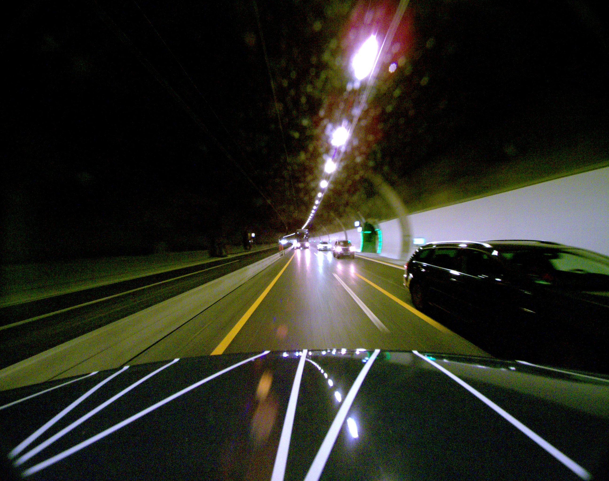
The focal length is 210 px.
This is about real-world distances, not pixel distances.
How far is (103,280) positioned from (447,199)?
52.7 ft

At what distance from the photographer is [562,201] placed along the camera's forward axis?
5626 mm

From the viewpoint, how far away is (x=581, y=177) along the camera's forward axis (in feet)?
16.7

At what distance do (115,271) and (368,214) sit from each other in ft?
61.7

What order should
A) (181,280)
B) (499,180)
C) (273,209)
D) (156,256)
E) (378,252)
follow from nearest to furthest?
(499,180) < (181,280) < (156,256) < (378,252) < (273,209)

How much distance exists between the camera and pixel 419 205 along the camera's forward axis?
12089 mm

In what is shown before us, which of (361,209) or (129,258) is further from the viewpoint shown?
(361,209)

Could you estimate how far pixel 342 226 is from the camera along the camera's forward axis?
34.8 m

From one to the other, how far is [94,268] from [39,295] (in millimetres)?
2832

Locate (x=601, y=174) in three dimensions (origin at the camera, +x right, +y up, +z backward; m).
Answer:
(6.56, 1.52, -4.74)

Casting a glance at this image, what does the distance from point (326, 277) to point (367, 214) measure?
42.0 ft

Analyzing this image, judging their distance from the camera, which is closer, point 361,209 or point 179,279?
point 179,279

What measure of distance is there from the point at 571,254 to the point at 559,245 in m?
0.33

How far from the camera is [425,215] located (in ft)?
38.8

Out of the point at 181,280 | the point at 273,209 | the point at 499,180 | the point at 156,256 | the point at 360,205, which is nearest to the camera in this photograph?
the point at 499,180

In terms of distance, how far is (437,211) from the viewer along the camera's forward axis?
10726 millimetres

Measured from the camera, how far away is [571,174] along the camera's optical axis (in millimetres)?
5265

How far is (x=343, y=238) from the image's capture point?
37.7 metres

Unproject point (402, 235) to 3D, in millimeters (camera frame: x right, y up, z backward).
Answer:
(6925, 524, -15347)

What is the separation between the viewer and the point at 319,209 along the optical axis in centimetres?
3770

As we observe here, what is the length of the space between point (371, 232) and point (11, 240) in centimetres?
2470

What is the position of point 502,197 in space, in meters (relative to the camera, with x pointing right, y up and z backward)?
(6.63, 1.52, -7.21)
